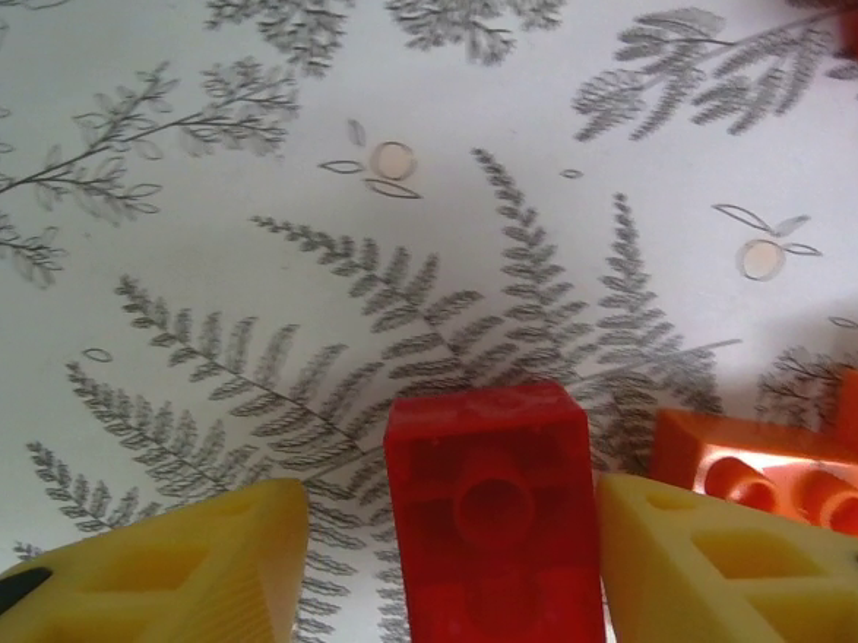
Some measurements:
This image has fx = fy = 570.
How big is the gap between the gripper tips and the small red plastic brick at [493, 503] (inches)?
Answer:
I'd put it at 0.3 in.
